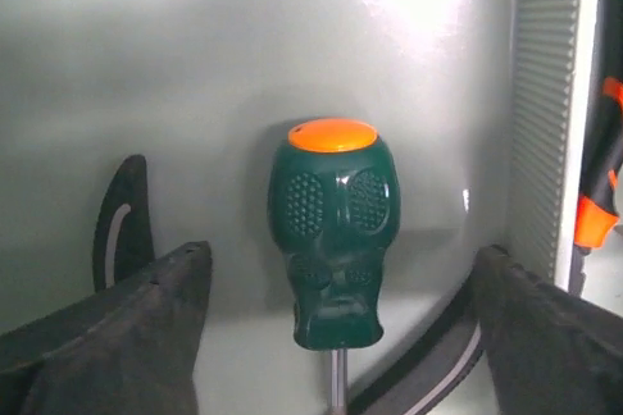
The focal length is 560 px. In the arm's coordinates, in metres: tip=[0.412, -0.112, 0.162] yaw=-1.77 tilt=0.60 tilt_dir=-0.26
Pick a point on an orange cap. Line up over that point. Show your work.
Orange cap: at (330, 135)
Going straight down, the gripper lands at: (339, 257)
Error right in the image ≈ -0.003 m
Error up in the image ≈ 0.034 m
Image right, in the arm's axes = (cos(yaw), sin(yaw)) = (cos(-1.77), sin(-1.77)) = (-0.198, -0.980)
Image up, in the arm's axes = (-sin(yaw), cos(yaw)) = (0.980, -0.198)
Move = error right × image right + error up × image up = -0.003 × (-0.198, -0.980) + 0.034 × (0.980, -0.198) = (0.034, -0.004) m
Goal = tip + move = (0.412, -0.112) + (0.034, -0.004) = (0.446, -0.116) m
Distance to move = √(0.034² + (-0.004)²) = 0.034 m
Lined up before moving (within 0.02 m)? 0.034 ≥ 0.02, so no
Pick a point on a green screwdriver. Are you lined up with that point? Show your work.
Green screwdriver: at (333, 188)
Going straight down, the gripper lands at: (339, 257)
Error right in the image ≈ -0.003 m
Error up in the image ≈ 0.023 m
Image right, in the arm's axes = (cos(yaw), sin(yaw)) = (cos(-1.77), sin(-1.77)) = (-0.198, -0.980)
Image up, in the arm's axes = (-sin(yaw), cos(yaw)) = (0.980, -0.198)
Move = error right × image right + error up × image up = -0.003 × (-0.198, -0.980) + 0.023 × (0.980, -0.198) = (0.023, -0.002) m
Goal = tip + move = (0.412, -0.112) + (0.023, -0.002) = (0.435, -0.114) m
Distance to move = √(0.023² + (-0.002)²) = 0.023 m
Lined up (within 0.02 m)? 0.023 ≥ 0.02, so no
